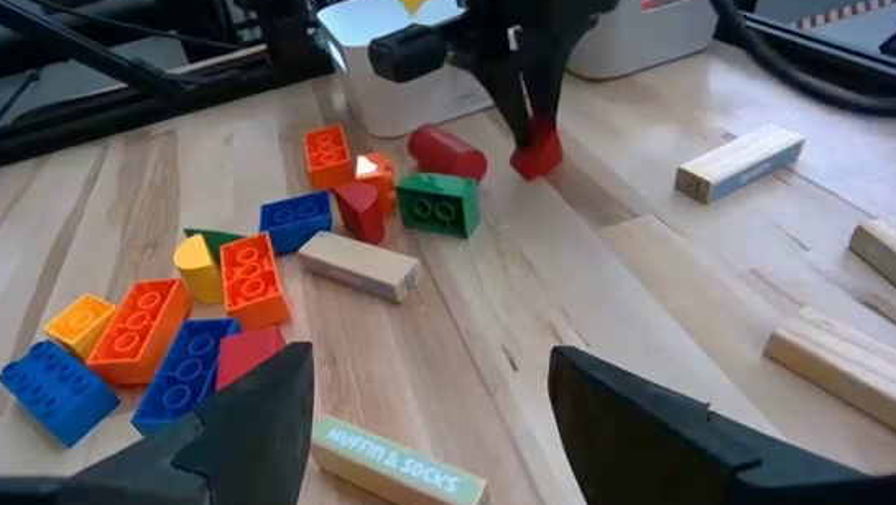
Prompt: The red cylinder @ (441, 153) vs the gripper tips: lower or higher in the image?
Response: Higher.

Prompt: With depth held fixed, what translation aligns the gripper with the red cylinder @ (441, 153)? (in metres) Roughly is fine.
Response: Right 0.03 m, up 0.01 m.

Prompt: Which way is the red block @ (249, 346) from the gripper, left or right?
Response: Left.

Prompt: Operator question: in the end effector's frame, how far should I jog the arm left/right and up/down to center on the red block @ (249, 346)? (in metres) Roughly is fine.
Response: Left 0.08 m, down 0.07 m.

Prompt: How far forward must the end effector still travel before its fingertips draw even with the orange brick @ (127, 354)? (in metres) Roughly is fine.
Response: Approximately 0.15 m.

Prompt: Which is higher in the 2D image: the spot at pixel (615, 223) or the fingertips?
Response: The spot at pixel (615, 223).

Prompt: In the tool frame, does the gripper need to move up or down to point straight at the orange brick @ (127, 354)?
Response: Down.

